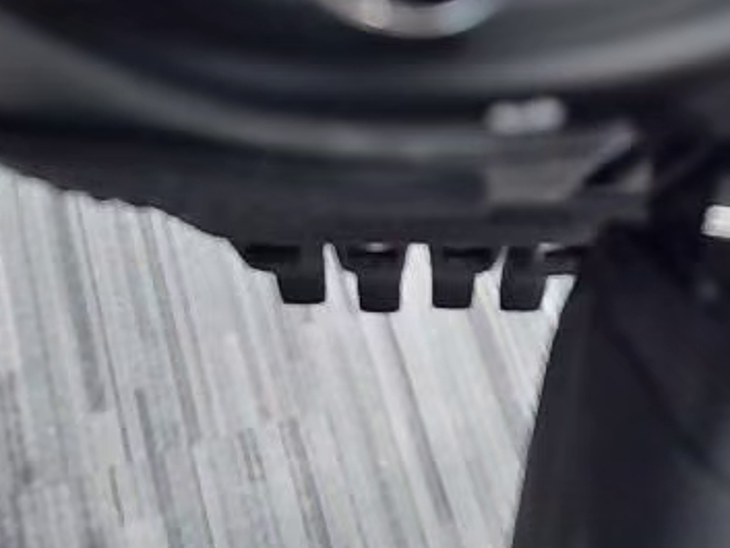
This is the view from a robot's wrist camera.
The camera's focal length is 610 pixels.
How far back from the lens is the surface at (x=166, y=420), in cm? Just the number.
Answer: 54.0
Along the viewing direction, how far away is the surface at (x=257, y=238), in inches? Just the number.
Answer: 3.3
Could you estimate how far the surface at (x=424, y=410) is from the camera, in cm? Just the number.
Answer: 61.7
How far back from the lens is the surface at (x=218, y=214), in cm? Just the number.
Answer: 7.0
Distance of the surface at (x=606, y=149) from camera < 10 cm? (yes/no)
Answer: Yes
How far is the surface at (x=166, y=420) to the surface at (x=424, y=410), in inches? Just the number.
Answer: 9.7
